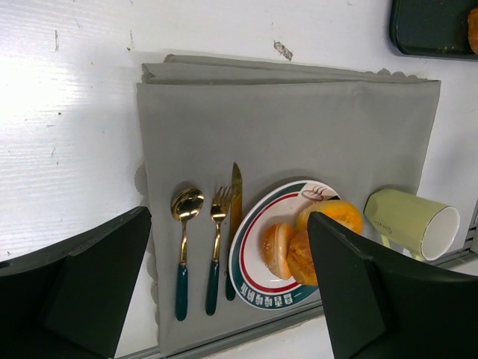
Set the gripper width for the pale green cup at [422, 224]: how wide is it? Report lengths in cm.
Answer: 7.6
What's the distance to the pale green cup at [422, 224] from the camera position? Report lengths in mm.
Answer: 391
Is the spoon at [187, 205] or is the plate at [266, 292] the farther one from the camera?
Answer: plate
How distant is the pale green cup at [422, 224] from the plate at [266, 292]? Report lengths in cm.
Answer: 23.3
